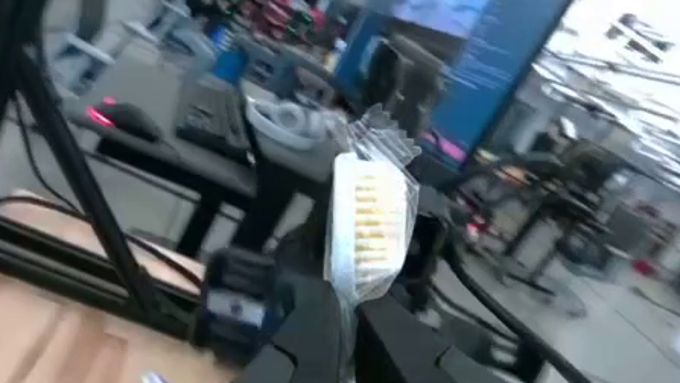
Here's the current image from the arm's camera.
Estimate the true distance between the point at column 645, row 192 and the point at column 674, row 61.
[A] 0.8 meters
[B] 1.8 meters
[C] 1.2 meters
[D] 0.6 meters
[C] 1.2 meters
Estimate the true distance between the point at column 574, row 119 and the point at column 114, row 310.
[A] 14.2 meters
[B] 5.3 meters
[C] 8.7 meters
[D] 3.2 meters
[B] 5.3 meters
Estimate the true distance between the point at column 93, row 368 and the point at column 594, row 233.
[A] 5.5 meters
[B] 0.8 meters
[C] 2.9 meters
[D] 1.5 meters
[A] 5.5 meters
In terms of distance from the camera, does the point at column 93, row 368 exceed the point at column 574, row 119?
[A] Yes
[B] No
[B] No
For this image, is the point at column 674, row 61 less than 8 meters away from the camera?
[A] No
[B] Yes
[B] Yes
Depth of the point at column 101, row 353 from the viewer?
[A] 1.2 meters
[B] 0.3 meters
[C] 0.7 meters
[D] 0.5 meters
[D] 0.5 meters
